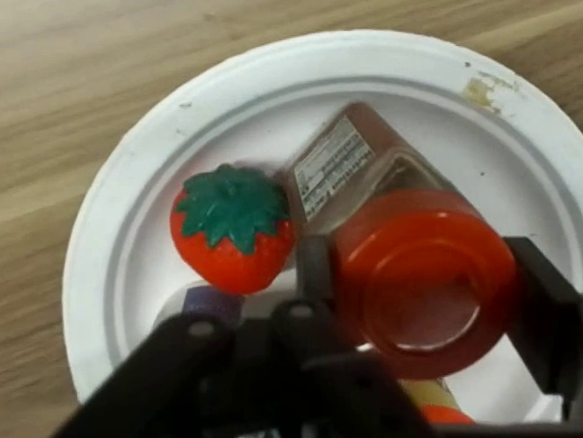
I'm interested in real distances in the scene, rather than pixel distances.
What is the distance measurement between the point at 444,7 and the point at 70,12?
135 millimetres

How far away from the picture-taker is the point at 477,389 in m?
0.284

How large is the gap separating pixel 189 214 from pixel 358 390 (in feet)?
0.433

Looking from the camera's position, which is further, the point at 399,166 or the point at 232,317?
the point at 232,317

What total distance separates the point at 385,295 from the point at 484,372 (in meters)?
0.154

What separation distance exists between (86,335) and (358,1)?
0.160 m

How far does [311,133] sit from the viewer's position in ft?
0.801

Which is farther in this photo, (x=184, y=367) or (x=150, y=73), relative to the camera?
(x=150, y=73)

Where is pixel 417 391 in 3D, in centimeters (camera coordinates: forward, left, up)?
(24.4, -4.6, -6.3)

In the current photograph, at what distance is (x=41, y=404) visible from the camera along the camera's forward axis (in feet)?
0.949

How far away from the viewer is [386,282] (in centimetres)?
14.9

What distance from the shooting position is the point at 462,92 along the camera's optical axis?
226mm

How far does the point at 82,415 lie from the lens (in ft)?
0.321

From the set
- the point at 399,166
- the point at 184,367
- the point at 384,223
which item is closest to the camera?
the point at 184,367

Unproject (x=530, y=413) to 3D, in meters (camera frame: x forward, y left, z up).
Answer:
(0.278, -0.099, -0.081)

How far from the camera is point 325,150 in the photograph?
217 millimetres

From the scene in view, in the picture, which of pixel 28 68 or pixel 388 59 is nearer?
pixel 388 59

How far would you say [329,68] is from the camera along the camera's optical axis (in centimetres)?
22.1

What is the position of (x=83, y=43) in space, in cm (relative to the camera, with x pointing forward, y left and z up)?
(23.7, 7.6, 6.4)

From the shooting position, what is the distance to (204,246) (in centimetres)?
21.7

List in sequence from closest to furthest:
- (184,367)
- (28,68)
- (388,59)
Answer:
(184,367) → (388,59) → (28,68)

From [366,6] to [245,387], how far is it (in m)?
0.161

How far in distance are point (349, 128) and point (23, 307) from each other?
156 mm
